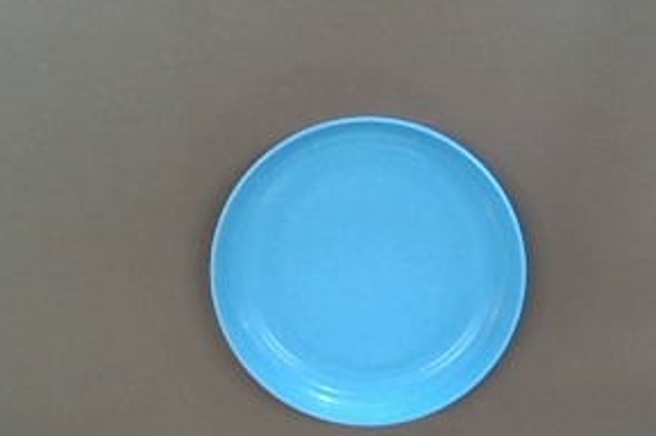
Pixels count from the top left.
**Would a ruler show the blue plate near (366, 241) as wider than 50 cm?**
No.

